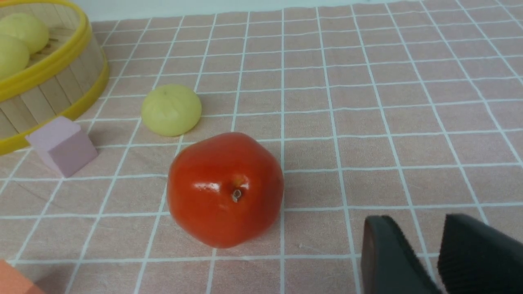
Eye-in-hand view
**Question:** If you stuck a marker halfway between the pink block near (60, 142) and the large red fruit near (226, 174), which side of the marker would the large red fruit near (226, 174) be on, left or right?
**Answer:** Right

**Question:** After mirroring the image left-to-right, would the large red fruit near (226, 174) sit to the left or right of the pink block near (60, 142)?
**Answer:** Left

**Question:** If only the left half of the picture were kept, would the steamer basket near (55, 89) be cropped out?
**Answer:** No

